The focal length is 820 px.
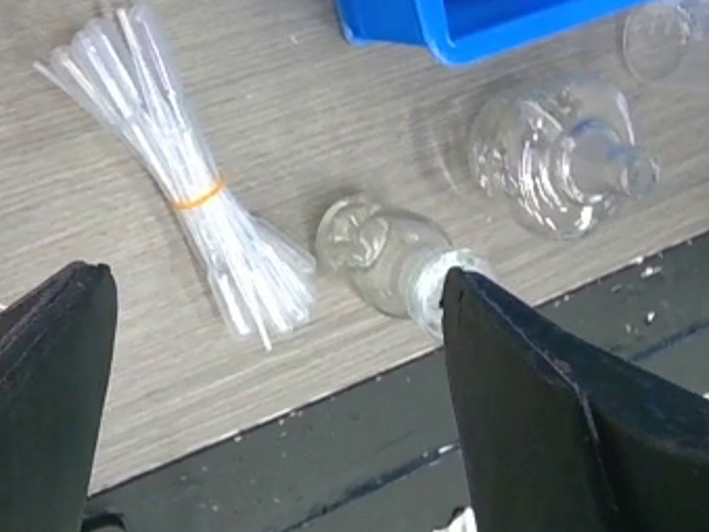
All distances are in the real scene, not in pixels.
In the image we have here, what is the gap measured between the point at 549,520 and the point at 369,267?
12.00 inches

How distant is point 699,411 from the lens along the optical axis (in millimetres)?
86

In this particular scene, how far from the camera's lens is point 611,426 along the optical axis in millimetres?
80

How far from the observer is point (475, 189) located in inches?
16.64

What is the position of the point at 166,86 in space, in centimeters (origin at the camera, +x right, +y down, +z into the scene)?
(-7.3, -7.0, 31.1)

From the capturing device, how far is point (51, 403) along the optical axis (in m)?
0.11

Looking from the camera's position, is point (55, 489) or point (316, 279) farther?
point (316, 279)

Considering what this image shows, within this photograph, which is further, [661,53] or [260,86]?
[661,53]

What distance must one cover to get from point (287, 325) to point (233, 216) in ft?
0.18

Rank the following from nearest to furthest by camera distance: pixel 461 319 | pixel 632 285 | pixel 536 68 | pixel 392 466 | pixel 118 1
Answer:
pixel 461 319 < pixel 118 1 < pixel 536 68 < pixel 392 466 < pixel 632 285

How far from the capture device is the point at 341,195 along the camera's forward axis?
1.280 feet

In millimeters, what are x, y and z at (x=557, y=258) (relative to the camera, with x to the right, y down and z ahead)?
(110, -5, 459)

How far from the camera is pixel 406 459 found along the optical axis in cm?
45.2

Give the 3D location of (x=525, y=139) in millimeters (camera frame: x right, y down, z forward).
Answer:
(79, -59, 382)

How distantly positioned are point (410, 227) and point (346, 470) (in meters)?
0.13

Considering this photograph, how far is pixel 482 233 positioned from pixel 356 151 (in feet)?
0.29

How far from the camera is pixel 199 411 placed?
38.9 centimetres

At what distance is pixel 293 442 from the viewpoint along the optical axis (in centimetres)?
41.7

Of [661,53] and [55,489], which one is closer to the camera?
[55,489]

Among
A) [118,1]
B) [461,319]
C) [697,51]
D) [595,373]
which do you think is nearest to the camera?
[595,373]

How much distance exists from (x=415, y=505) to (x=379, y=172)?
18.5cm

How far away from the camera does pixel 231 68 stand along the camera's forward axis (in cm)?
34.8

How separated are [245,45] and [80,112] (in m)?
0.08
